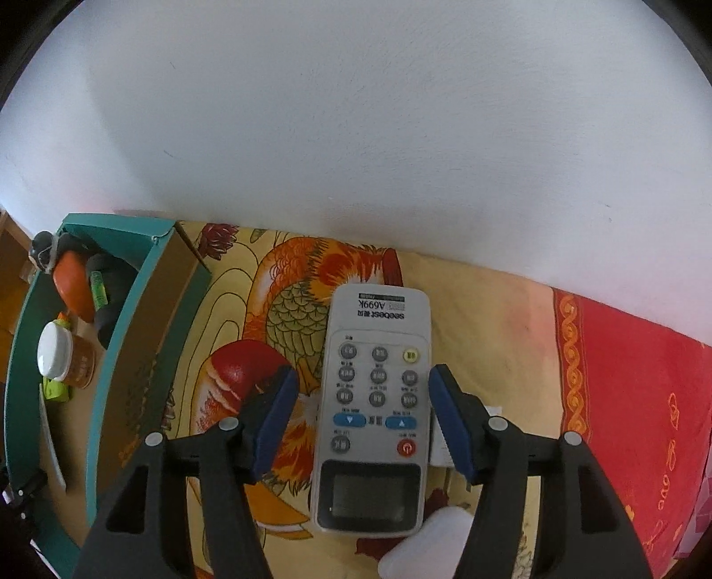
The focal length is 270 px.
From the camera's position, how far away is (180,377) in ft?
0.43

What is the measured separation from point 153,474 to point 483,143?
0.546ft

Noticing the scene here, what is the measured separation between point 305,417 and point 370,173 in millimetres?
124

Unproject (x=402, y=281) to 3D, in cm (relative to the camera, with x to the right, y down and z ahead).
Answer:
(2.5, -1.0, 15.9)

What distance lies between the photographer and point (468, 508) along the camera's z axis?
104 millimetres

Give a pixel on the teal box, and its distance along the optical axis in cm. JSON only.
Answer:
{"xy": [134, 312], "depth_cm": 9.3}

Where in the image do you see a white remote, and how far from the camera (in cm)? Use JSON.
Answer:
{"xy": [374, 401], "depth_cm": 11.8}

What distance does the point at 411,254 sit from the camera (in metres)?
0.17

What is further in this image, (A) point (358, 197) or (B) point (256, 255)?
(B) point (256, 255)

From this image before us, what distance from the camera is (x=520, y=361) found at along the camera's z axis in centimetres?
14.0

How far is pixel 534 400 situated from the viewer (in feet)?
0.43

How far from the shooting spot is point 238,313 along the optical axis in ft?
0.49

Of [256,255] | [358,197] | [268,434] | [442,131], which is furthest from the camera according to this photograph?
[256,255]

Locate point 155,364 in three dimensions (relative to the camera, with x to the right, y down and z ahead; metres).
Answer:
(-0.105, 0.034, 0.112)

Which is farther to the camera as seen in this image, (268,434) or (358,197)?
(358,197)

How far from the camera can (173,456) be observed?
0.06 meters

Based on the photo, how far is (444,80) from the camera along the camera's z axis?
7.8 centimetres

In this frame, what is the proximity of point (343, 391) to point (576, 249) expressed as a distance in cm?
15.9

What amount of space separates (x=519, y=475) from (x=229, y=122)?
0.585 feet
